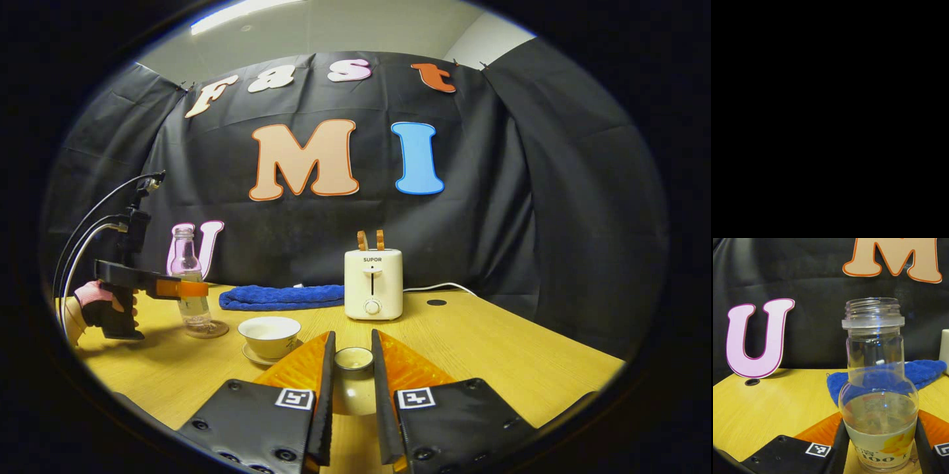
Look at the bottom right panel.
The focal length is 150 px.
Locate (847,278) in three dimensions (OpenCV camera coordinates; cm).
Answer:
(3.3, -26.8, 39.9)

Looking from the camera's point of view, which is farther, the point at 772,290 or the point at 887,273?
the point at 772,290

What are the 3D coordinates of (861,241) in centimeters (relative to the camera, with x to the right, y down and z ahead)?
(5.8, -41.7, 33.5)

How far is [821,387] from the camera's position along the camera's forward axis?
39.5 centimetres

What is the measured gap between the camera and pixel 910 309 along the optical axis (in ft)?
1.33

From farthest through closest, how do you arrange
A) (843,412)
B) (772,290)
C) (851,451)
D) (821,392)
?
(772,290), (821,392), (851,451), (843,412)

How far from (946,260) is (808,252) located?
50.9 cm

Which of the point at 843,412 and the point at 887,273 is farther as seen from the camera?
the point at 887,273

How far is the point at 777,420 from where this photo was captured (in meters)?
0.26

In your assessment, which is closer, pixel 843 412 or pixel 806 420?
pixel 843 412

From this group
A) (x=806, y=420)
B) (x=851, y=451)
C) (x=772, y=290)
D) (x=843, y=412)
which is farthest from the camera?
(x=772, y=290)

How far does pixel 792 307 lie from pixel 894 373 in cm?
44.8

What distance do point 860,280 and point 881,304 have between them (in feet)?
1.31

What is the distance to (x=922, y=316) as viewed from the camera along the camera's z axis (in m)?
0.41

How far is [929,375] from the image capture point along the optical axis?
0.33 m

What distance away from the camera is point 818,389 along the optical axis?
385mm

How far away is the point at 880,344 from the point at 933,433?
0.270 ft

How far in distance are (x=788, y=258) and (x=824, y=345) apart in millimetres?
373

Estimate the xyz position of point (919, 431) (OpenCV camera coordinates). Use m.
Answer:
(0.060, 0.068, 0.084)

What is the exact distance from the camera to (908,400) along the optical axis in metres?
0.08

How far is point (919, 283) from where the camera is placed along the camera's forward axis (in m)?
0.37

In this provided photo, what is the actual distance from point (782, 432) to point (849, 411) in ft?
0.65

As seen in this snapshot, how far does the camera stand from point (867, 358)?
8.3 cm
